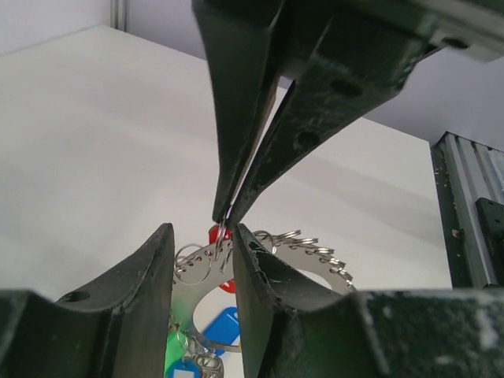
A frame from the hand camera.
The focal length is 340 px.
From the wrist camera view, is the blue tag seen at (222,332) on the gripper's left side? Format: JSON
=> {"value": false}
